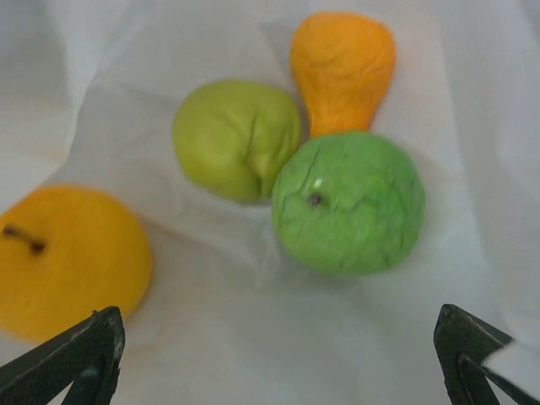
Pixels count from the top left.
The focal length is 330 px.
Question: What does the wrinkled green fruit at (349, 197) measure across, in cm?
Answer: Approx. 7.0 centimetres

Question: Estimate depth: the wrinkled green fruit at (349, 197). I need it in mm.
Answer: Approx. 137 millimetres

